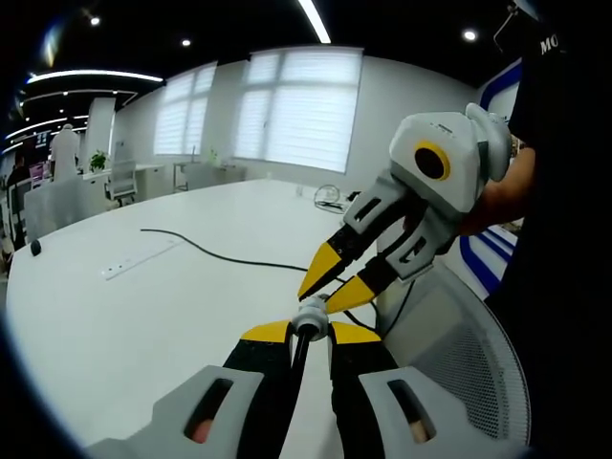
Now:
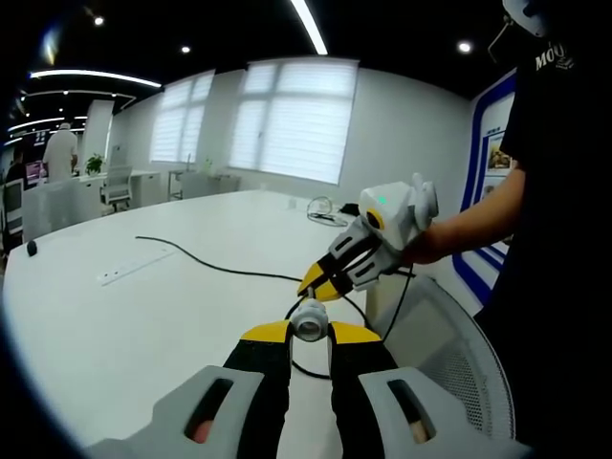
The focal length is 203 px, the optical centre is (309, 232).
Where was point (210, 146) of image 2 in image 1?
[215, 138]
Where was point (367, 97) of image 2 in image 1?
[373, 84]
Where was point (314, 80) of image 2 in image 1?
[318, 69]
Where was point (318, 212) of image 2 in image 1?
[326, 200]
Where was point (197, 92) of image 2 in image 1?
[199, 84]
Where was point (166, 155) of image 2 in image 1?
[171, 148]
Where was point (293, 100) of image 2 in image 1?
[297, 89]
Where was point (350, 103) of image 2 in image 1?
[355, 91]
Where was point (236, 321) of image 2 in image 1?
[243, 312]
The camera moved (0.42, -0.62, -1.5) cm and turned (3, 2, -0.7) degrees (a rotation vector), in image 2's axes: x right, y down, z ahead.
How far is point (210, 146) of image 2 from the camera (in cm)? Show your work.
Match in image 1: (215, 138)
Lens distortion: too large to triangulate
Estimated depth ≈ 290.0 cm
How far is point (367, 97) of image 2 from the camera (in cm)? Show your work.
Match in image 1: (373, 84)
Lens distortion: too large to triangulate
Estimated depth ≈ 204.4 cm
